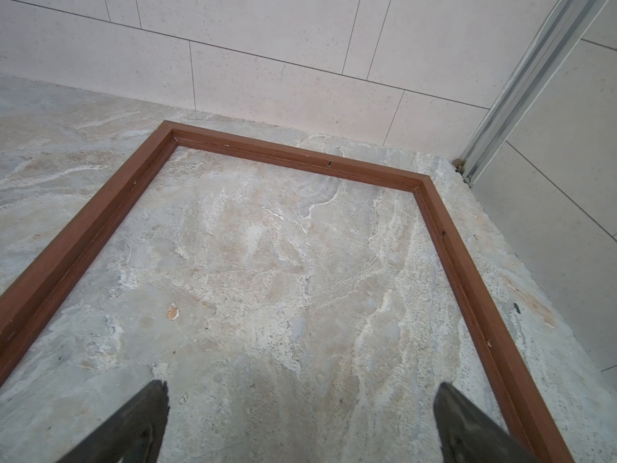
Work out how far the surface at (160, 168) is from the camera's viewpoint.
Approx. 27.6 cm
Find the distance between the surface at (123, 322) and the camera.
Approx. 16.3 cm
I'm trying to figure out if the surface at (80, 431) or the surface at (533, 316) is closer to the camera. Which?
The surface at (80, 431)
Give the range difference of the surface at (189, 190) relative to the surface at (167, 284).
Approx. 7.6 cm
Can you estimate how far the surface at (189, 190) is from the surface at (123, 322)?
Approx. 13.7 cm
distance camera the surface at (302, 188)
Approx. 30.4 cm
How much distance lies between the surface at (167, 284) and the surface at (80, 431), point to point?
Approx. 8.8 cm
